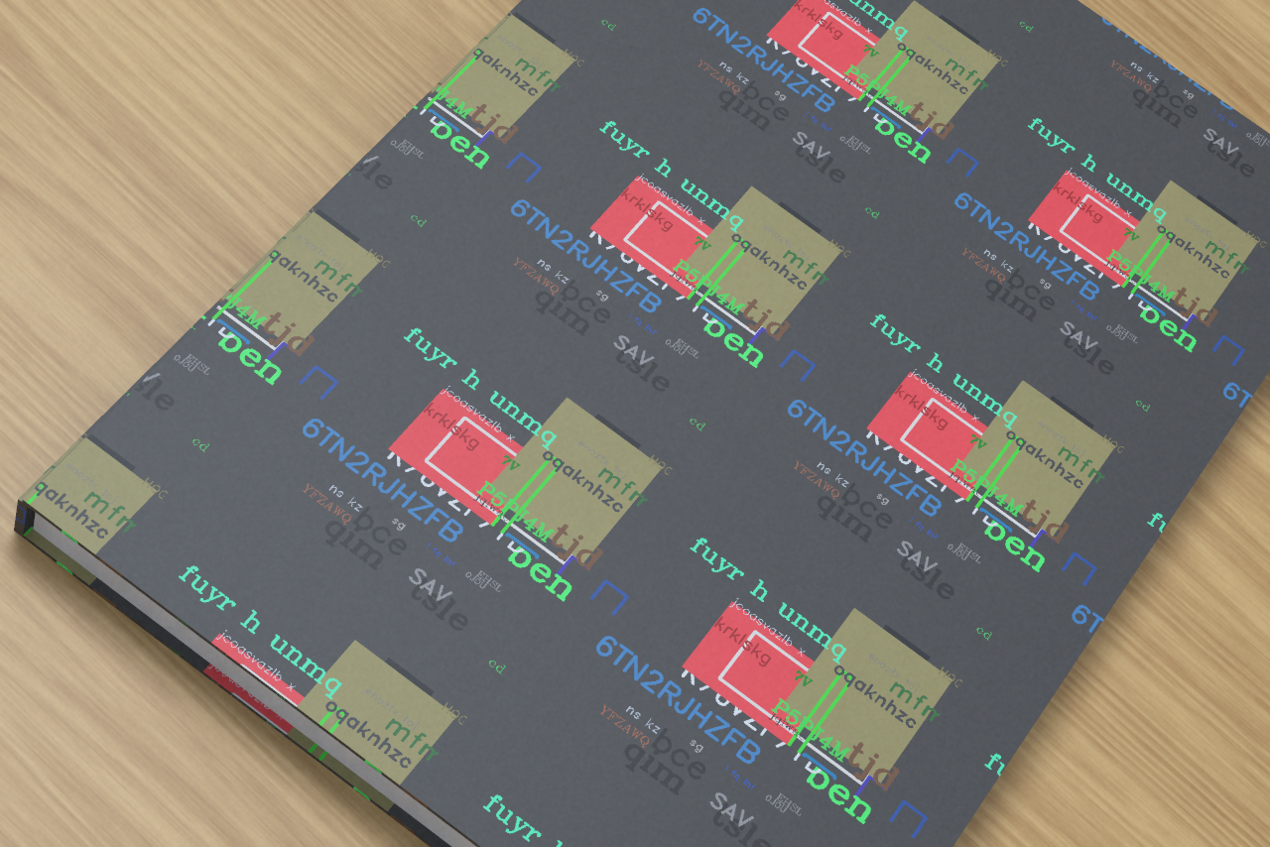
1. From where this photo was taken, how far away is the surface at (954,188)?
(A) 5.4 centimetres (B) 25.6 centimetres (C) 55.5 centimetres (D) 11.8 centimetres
C
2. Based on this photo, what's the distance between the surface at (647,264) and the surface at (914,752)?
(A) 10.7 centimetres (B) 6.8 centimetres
A
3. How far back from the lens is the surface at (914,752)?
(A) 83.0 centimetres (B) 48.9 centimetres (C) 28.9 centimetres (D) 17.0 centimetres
B
